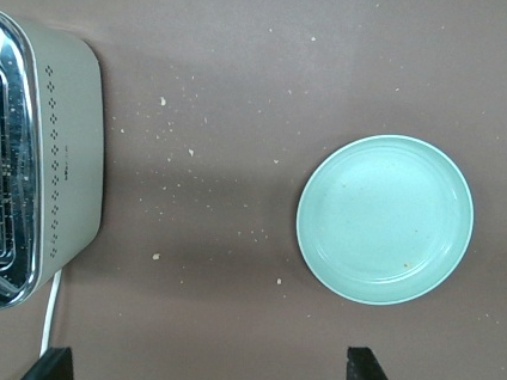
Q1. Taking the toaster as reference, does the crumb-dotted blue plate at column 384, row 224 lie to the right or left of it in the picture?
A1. right

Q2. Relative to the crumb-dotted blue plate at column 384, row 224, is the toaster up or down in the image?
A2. up

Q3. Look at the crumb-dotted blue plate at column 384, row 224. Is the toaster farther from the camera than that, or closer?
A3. closer

